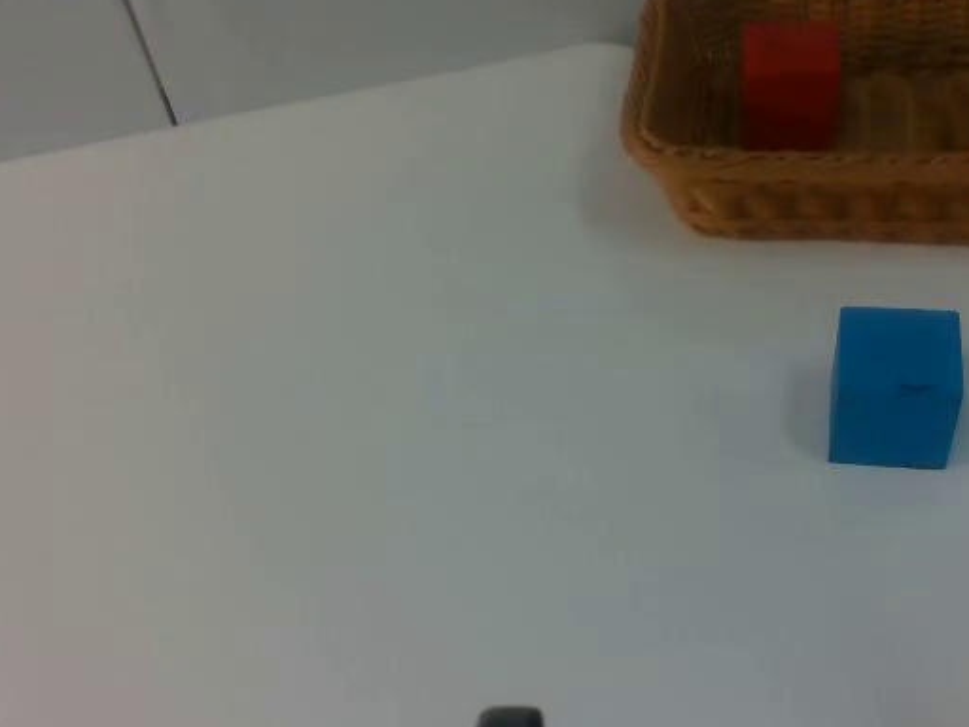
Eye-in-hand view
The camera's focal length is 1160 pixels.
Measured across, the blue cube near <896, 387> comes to 0.05 m.
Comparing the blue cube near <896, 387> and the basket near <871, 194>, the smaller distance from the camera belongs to the blue cube.
